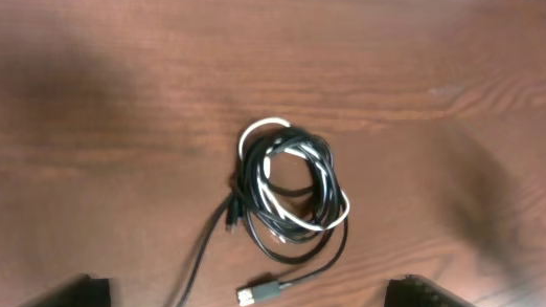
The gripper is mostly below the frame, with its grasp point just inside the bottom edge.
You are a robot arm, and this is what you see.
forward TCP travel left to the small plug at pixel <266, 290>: 0.16 m
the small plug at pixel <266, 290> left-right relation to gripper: Right
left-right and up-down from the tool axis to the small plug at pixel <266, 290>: 0.02 m to the right, 0.16 m down
